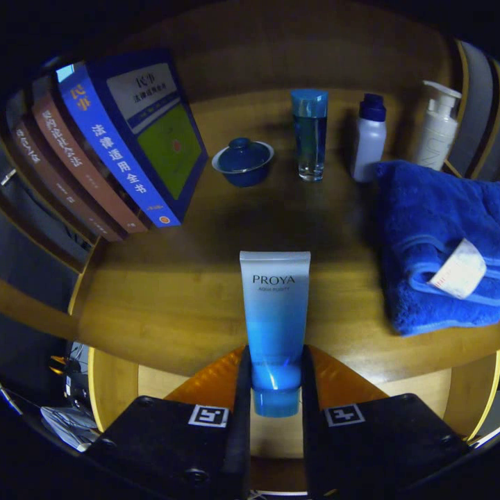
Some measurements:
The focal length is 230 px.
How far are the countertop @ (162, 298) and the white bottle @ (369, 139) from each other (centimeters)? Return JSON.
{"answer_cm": 29}

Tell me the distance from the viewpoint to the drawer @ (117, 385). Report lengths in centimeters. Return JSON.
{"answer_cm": 22}

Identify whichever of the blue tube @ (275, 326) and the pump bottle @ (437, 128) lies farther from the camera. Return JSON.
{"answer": "pump bottle"}

